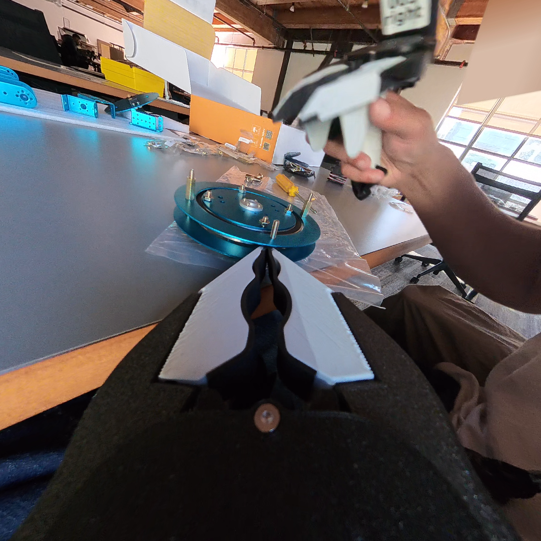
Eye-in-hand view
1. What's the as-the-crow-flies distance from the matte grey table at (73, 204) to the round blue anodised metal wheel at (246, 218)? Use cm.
Best guess: 13 centimeters.
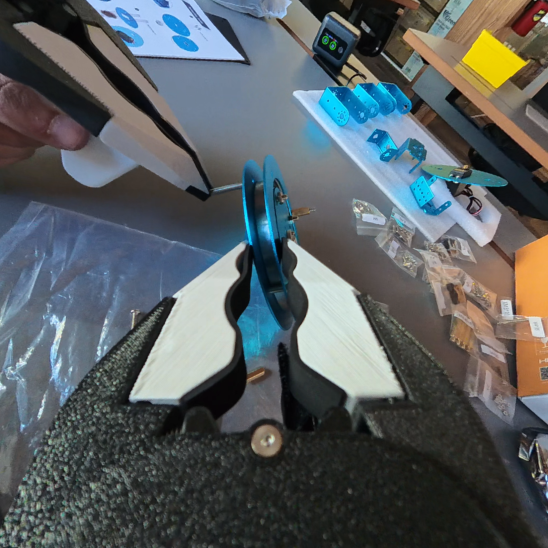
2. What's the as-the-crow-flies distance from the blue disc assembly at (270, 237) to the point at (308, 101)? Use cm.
Best guess: 38 centimeters.
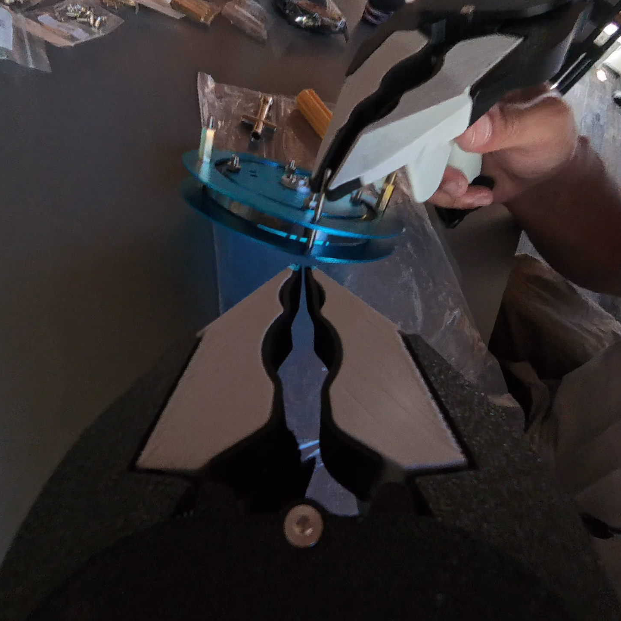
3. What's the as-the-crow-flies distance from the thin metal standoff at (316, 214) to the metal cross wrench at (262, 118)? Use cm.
Best guess: 16 centimeters.
